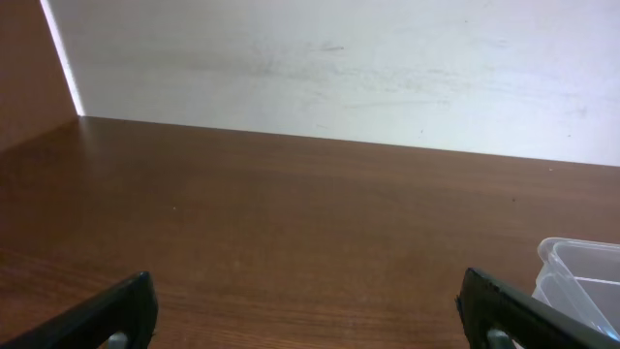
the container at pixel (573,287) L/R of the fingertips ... right
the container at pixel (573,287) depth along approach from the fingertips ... 75 mm
